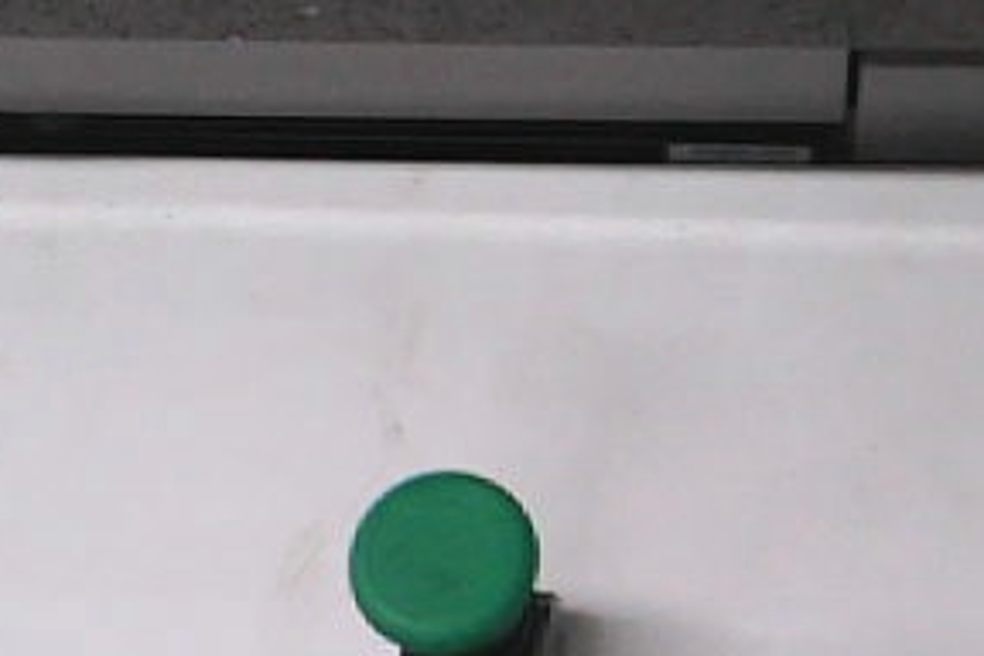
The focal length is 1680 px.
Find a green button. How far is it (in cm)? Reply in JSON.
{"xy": [442, 565], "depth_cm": 32.9}
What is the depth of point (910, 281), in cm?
43.6
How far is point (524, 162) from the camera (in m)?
0.48
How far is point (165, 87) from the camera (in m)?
0.48
